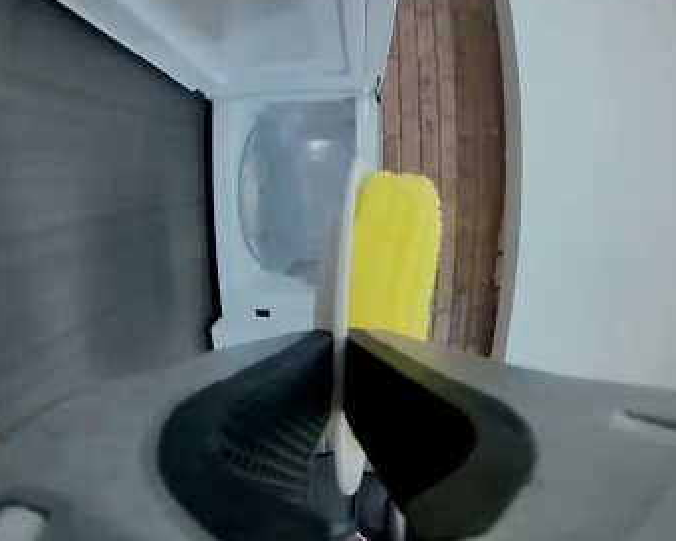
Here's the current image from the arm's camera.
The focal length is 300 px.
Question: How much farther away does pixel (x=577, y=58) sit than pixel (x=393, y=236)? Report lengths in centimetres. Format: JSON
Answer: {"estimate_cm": 42.4}

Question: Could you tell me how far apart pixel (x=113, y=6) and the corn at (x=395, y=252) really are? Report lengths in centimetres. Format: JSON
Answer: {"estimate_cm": 26.1}

